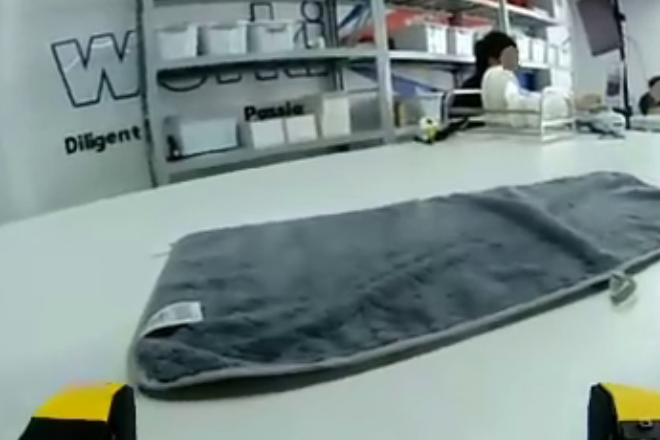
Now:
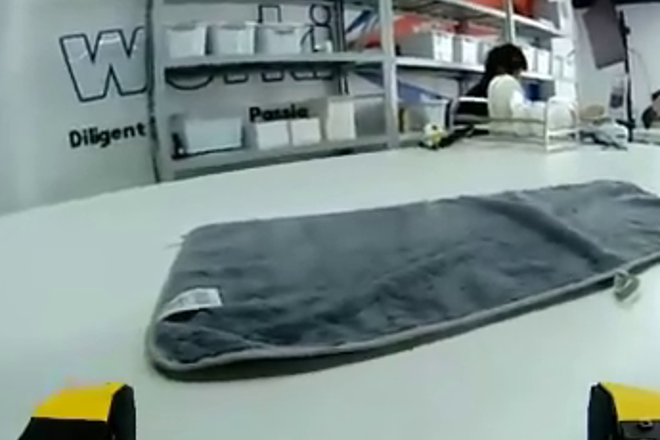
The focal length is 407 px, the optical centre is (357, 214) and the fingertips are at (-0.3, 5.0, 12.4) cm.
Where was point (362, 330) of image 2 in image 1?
[344, 344]
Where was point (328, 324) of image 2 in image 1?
[309, 338]
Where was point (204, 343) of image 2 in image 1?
[184, 361]
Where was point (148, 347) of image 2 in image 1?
[130, 365]
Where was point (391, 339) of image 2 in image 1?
[373, 354]
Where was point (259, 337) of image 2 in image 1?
[237, 354]
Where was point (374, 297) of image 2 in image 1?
[357, 308]
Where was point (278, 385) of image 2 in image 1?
[264, 401]
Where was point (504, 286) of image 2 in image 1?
[493, 292]
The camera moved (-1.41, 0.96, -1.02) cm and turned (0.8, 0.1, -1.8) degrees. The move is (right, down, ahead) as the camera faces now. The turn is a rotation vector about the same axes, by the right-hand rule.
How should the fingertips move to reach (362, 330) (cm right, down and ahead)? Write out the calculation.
Same point in image 1: (344, 344)
Lens distortion: small
Without the rotation = (344, 344) rotated by (-0.8, -0.1, 1.8) degrees = (339, 350)
Parallax in x = 339 - 362 = -23 px
Pixels from centre = 339 - 357 = -18 px
Depth = (focal length * move right - pixels from centre * move ahead) / parallax = (407 * (-1.41) - (-18) * (-1.02)) / (-23) = (-573.87 - 18.36) / (-23) = -592.23 / (-23) = 25.7 cm
Right of the camera: about 0.3 cm
Down from the camera: about 7.5 cm
Offset = (right, down, depth) - fingertips = (0.3, 7.5, 25.7) - (-0.3, 5.0, 12.4) = (0.6, 2.5, 13.3) cm
Would closing now pinch that exact spot? no
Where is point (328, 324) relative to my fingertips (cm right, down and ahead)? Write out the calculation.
Same point in image 1: (309, 338)
Lens distortion: small
Without the rotation = (309, 338) rotated by (-0.8, -0.1, 1.8) degrees = (304, 343)
Parallax in x = 304 - 328 = -24 px
Pixels from centre = 304 - 357 = -53 px
Depth = (focal length * move right - pixels from centre * move ahead) / parallax = (407 * (-1.41) - (-53) * (-1.02)) / (-24) = (-573.87 - 54.06) / (-24) = -627.93 / (-24) = 26.2 cm
Right of the camera: about -2.0 cm
Down from the camera: about 7.3 cm
Offset = (right, down, depth) - fingertips = (-2.0, 7.3, 26.2) - (-0.3, 5.0, 12.4) = (-1.7, 2.3, 13.8) cm
Would closing now pinch that exact spot? no
